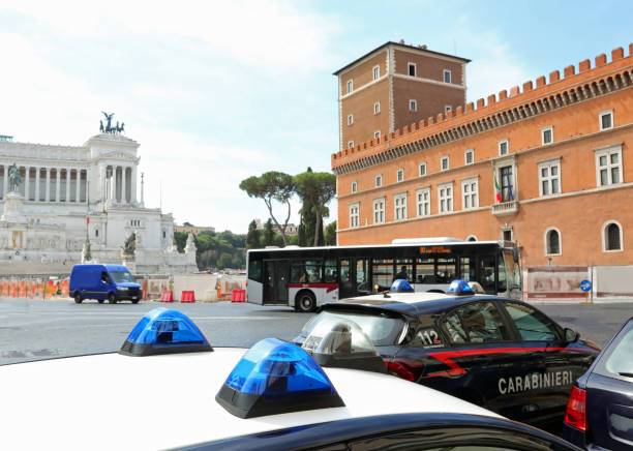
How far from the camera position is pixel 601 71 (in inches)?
1029

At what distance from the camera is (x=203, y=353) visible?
86.0 inches

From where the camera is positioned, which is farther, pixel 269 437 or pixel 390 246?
pixel 390 246

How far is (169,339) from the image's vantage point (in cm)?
217

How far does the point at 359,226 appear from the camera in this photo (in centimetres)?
4359

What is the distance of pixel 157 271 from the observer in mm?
64750

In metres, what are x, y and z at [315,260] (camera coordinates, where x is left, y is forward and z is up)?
(0.02, 19.56, -1.23)

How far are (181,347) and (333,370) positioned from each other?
0.62 m

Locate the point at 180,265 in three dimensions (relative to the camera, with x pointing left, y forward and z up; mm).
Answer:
(17310, 70125, -5068)

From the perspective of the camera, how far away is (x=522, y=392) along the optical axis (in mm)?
4281

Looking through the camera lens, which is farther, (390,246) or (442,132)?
(442,132)

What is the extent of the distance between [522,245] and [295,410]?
31328 millimetres

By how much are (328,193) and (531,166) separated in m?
30.4

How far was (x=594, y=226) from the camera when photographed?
88.2 ft

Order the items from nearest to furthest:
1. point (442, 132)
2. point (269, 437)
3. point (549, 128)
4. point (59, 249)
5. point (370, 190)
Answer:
point (269, 437)
point (549, 128)
point (442, 132)
point (370, 190)
point (59, 249)

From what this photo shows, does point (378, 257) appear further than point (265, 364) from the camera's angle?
Yes

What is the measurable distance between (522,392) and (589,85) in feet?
86.6

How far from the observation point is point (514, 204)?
1214 inches

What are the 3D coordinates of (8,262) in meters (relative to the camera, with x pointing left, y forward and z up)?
(32.16, 57.59, -3.84)

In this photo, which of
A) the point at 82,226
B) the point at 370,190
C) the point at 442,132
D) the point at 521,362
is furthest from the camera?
the point at 82,226

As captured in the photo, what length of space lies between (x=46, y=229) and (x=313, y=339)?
72806mm

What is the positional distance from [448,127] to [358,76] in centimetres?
1283

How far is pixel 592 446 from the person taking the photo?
3.02 metres
